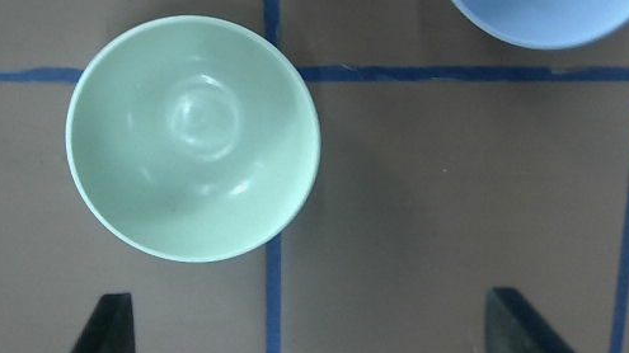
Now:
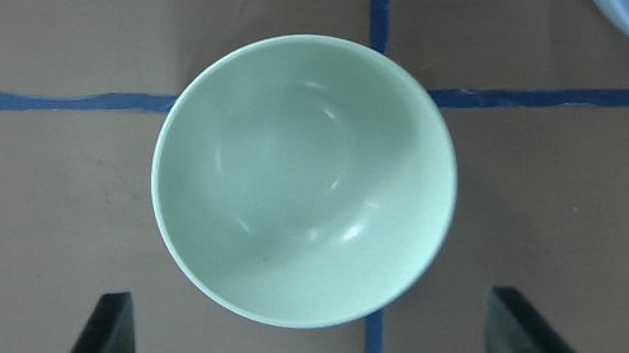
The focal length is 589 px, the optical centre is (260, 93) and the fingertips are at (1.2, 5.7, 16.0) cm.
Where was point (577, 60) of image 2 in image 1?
[442, 41]
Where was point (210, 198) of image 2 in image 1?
[123, 157]
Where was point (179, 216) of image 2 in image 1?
[94, 171]
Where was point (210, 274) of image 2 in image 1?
[121, 221]
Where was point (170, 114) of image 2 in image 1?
[80, 83]
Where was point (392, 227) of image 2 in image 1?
[274, 182]
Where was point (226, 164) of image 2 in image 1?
[137, 128]
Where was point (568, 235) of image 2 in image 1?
[440, 193]
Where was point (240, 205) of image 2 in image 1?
[151, 164]
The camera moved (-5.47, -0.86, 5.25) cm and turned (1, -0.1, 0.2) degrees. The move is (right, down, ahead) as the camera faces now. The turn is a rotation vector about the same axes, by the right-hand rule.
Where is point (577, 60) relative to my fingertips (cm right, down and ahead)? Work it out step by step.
In image 1: (442, 41)
Lens distortion: small
Without the rotation = (442, 41) rotated by (-1, 0.1, -0.2) degrees = (443, 51)
Parallax in x = 443 - 577 = -134 px
Pixels from centre = 443 - 260 = 183 px
Depth = (focal length * move right - pixels from centre * move ahead) / parallax = (589 * (-5.47) - 183 * 5.25) / (-134) = (-3221.83 - 960.75) / (-134) = -4182.58 / (-134) = 31.2 cm
Right of the camera = (x - centre x) * depth / focal length = (577 - 260) * 31.2 / 589 = 16.8 cm
Down from the camera = (y - centre y) * depth / focal length = (60 - 93) * 31.2 / 589 = -1.7 cm
Offset = (right, down, depth) - fingertips = (16.8, -1.7, 31.2) - (1.2, 5.7, 16.0) = (15.6, -7.4, 15.2) cm
Would closing now pinch that exact spot? no
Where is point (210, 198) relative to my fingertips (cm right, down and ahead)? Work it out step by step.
In image 1: (123, 157)
Lens distortion: small
Without the rotation = (123, 157) rotated by (-1, 0.1, -0.2) degrees = (124, 168)
Parallax in x = 124 - 210 = -86 px
Pixels from centre = 124 - 260 = -136 px
Depth = (focal length * move right - pixels from centre * move ahead) / parallax = (589 * (-5.47) - (-136) * 5.25) / (-86) = (-3221.83 - (-714)) / (-86) = -2507.83 / (-86) = 29.2 cm
Right of the camera = (x - centre x) * depth / focal length = (210 - 260) * 29.2 / 589 = -2.5 cm
Down from the camera = (y - centre y) * depth / focal length = (198 - 93) * 29.2 / 589 = 5.2 cm
Offset = (right, down, depth) - fingertips = (-2.5, 5.2, 29.2) - (1.2, 5.7, 16.0) = (-3.7, -0.5, 13.2) cm
Would closing now pinch that exact spot? no
